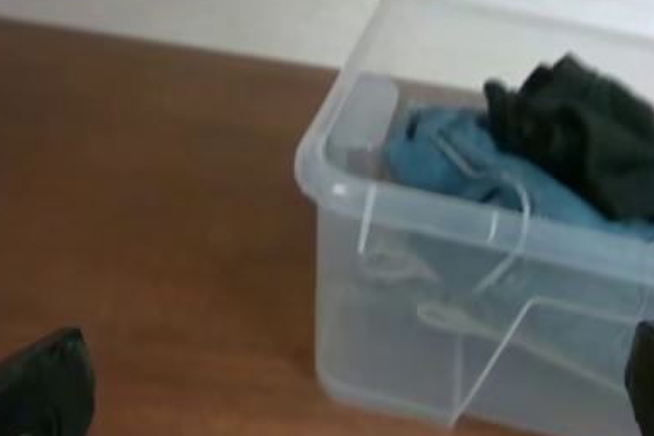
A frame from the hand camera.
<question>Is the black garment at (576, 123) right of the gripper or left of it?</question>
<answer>Right.</answer>
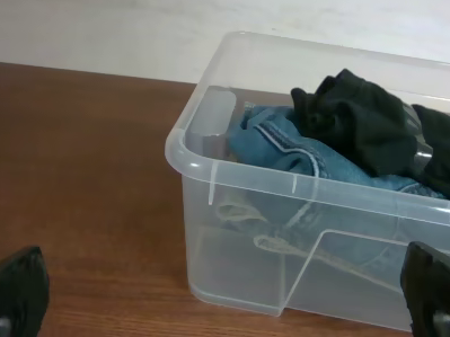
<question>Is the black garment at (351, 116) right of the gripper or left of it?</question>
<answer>Right.</answer>
